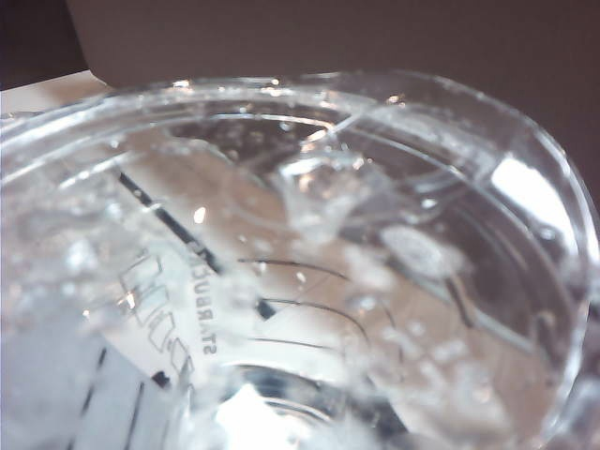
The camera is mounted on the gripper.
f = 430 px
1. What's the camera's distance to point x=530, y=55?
259 mm
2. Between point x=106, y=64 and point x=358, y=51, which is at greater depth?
point x=106, y=64
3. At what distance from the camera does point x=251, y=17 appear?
432 mm
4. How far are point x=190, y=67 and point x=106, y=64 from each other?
307 mm
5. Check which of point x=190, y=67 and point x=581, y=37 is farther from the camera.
point x=190, y=67
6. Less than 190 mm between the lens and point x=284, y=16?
no
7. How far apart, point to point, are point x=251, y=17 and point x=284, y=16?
51 mm
